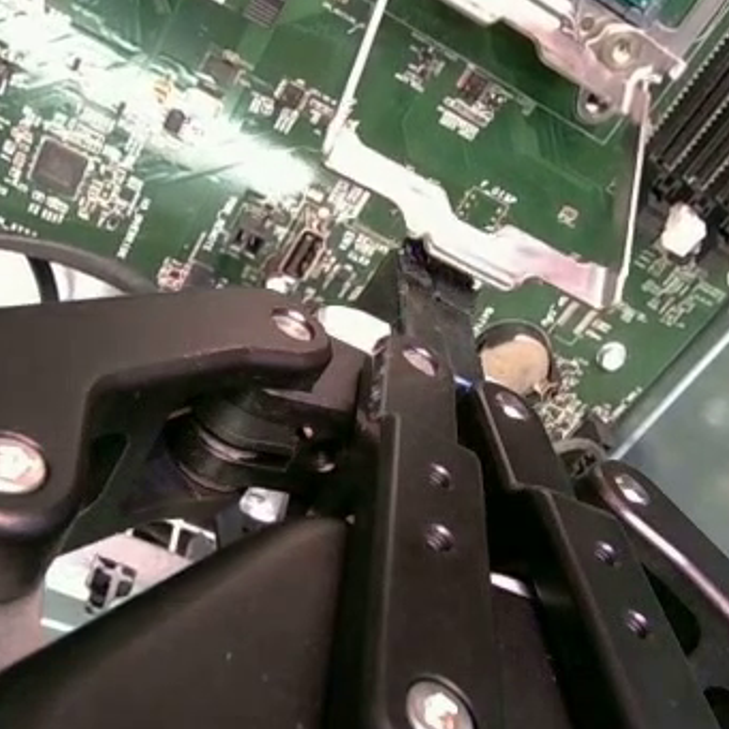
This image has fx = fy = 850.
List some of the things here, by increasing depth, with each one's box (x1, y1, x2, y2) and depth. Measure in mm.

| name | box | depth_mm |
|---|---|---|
| black square chip | [201, 53, 242, 92] | 185 |
| black square chip | [30, 137, 90, 197] | 197 |

